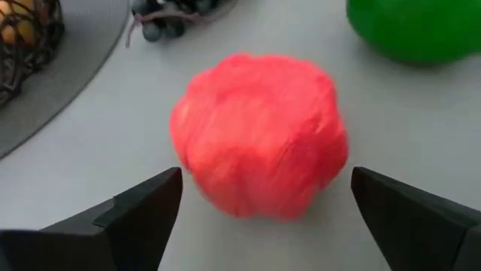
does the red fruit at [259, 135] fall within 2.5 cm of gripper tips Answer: No.
